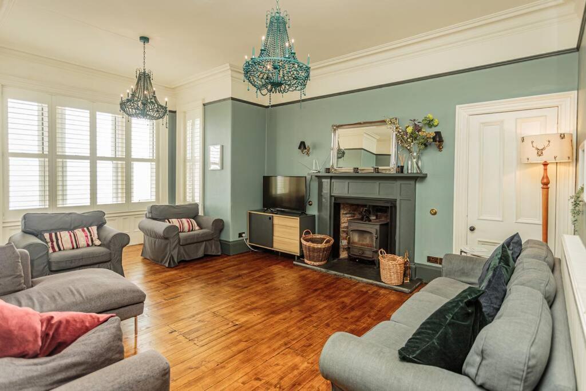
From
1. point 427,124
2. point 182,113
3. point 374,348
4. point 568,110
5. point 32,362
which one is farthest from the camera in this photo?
point 182,113

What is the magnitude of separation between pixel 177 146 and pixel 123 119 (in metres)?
1.07

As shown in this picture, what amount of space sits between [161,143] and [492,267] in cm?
612

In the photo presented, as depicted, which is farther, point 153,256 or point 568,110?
point 153,256

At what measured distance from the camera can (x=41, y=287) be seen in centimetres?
247

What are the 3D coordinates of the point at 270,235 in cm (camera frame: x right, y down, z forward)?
(-38, 68, 542)

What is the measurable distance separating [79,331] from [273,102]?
17.2ft

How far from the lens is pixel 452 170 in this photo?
3928mm

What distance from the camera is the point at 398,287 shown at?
12.6ft

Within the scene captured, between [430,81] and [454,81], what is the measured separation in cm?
28

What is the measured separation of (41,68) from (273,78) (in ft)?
14.8

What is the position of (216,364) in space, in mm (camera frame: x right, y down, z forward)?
(-560, 1229, 2312)

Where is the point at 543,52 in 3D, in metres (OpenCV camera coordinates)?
(2.65, -1.51, 3.36)

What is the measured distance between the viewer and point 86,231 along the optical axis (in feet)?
13.5

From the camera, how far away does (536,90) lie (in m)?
3.39

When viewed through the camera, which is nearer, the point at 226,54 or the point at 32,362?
the point at 32,362

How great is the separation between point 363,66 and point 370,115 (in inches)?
29.2

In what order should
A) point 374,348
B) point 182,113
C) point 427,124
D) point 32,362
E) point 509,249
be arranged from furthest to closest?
point 182,113, point 427,124, point 509,249, point 374,348, point 32,362

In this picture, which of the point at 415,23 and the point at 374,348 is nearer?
the point at 374,348

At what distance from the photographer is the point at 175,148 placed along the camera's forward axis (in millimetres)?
6582

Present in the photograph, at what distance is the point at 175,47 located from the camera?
4.52m

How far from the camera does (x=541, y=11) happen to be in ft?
10.8

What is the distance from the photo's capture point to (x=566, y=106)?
10.6 feet
